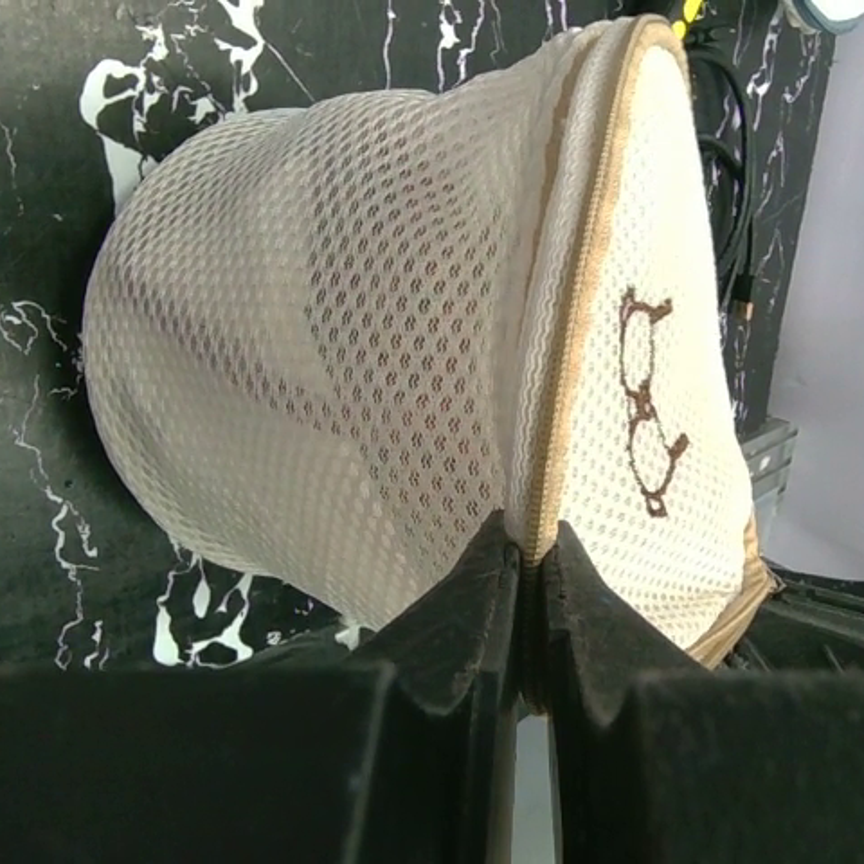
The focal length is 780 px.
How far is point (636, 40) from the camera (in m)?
0.136
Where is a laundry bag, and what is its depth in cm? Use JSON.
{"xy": [405, 323], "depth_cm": 14.7}
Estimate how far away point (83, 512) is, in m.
0.245
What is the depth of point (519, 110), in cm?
14.0
